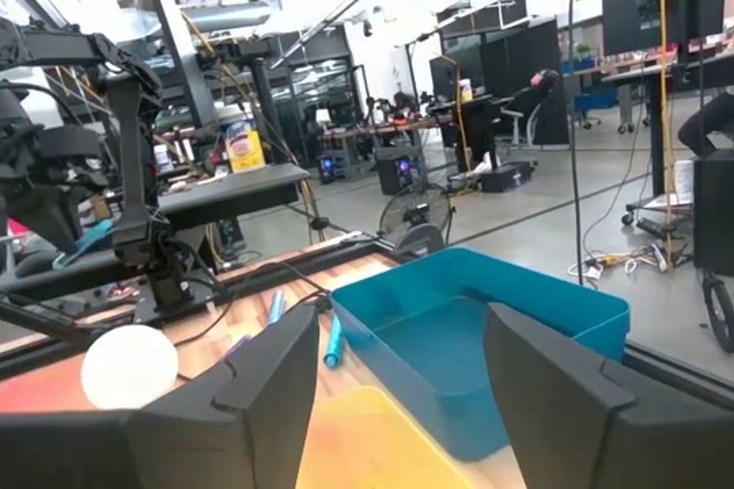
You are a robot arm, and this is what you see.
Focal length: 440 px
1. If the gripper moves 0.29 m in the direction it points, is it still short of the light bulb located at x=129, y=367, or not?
no
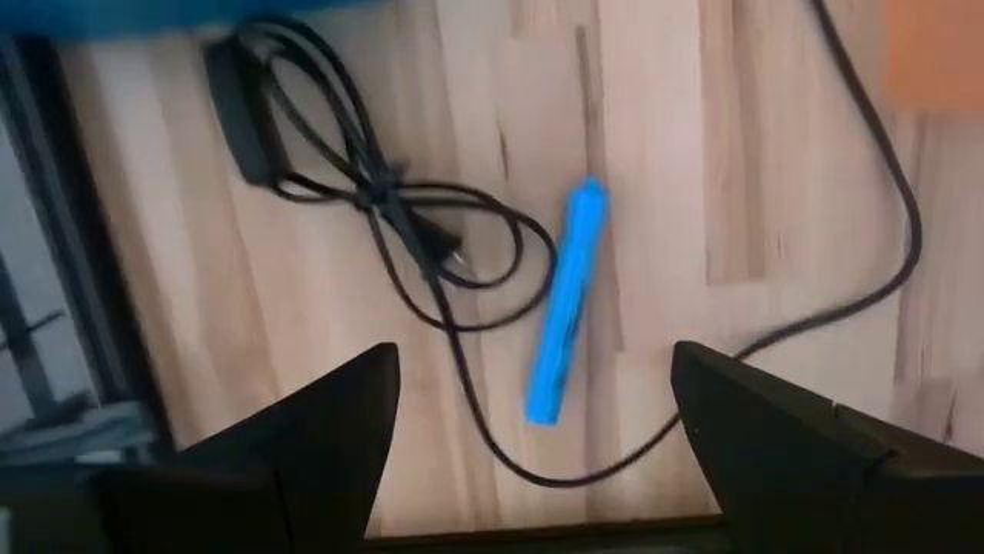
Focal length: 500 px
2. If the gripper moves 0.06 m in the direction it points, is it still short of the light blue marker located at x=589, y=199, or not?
yes
